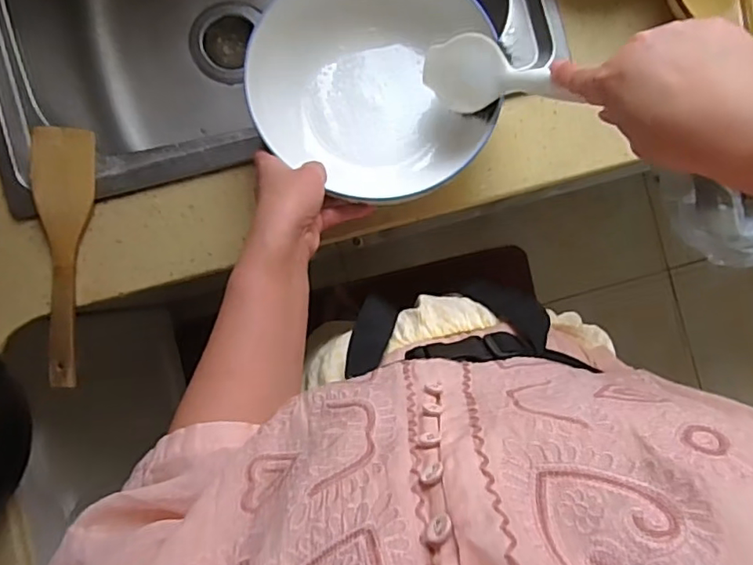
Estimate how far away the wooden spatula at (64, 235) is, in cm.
53.1
